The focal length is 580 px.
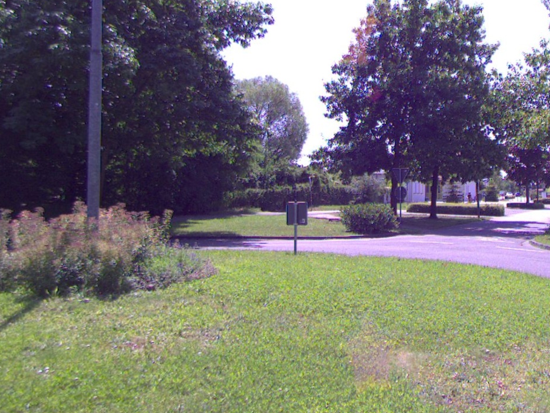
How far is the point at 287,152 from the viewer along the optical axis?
1911 inches

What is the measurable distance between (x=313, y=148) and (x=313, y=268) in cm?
2636

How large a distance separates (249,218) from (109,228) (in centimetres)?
1991

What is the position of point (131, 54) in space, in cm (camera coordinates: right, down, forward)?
(-409, -428, 1780)

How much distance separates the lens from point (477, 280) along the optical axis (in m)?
8.20

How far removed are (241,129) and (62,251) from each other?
1464cm

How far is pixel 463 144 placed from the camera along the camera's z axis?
1215 inches

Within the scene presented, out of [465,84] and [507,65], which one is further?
[465,84]

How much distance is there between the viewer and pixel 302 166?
4850 centimetres

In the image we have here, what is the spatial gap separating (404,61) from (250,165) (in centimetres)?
1252

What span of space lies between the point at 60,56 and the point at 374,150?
17847 mm

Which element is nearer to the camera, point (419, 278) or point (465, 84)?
point (419, 278)

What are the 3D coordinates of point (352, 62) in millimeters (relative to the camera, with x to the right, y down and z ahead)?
(4282, -7677, 31848)

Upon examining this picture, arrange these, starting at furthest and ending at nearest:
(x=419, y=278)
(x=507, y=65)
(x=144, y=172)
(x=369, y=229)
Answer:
(x=144, y=172) > (x=507, y=65) > (x=369, y=229) > (x=419, y=278)

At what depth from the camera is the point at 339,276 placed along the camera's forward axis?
7.68 meters

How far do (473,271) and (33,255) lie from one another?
6.39 metres

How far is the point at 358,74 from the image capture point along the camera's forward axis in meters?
31.2

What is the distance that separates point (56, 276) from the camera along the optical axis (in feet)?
21.7

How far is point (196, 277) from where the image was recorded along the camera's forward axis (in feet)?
23.5

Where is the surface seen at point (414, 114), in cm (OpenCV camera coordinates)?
(754, -477, 3058)

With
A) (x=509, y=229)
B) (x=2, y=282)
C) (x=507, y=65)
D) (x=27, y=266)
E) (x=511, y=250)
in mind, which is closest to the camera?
(x=27, y=266)

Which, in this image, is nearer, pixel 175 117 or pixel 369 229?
pixel 175 117

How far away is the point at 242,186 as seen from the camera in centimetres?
4671
